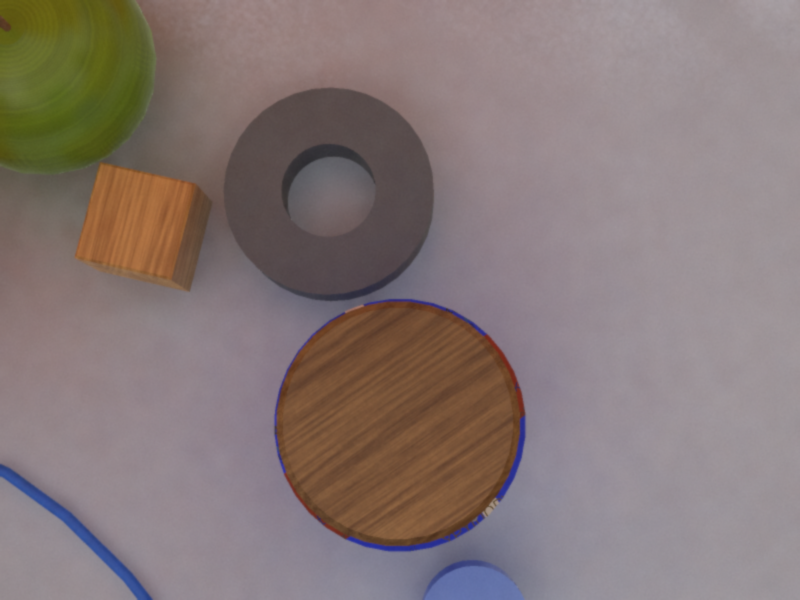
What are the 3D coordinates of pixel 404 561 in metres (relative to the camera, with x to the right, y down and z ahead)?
(0.002, 0.089, 0.426)

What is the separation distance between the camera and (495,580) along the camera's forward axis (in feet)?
1.319

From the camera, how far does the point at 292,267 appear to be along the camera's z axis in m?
0.419

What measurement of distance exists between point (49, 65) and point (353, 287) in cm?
11.9

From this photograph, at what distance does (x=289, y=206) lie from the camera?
0.441 meters

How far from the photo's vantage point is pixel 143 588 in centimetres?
42.5

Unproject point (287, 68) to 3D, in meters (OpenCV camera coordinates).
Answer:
(-0.040, -0.083, 0.447)

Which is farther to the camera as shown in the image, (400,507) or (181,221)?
(181,221)

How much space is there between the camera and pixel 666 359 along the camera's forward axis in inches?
16.99

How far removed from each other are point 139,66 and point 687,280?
0.652 ft

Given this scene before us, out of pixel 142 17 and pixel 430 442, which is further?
pixel 142 17

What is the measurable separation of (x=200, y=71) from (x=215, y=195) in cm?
4.6

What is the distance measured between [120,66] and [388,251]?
4.13 inches

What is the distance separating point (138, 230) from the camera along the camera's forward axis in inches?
16.07

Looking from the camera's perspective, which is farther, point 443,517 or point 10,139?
point 10,139

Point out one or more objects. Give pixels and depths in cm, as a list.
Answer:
- block (144, 227): 40.8 cm

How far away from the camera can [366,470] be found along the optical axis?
0.328 metres

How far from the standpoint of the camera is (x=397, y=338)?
0.332m
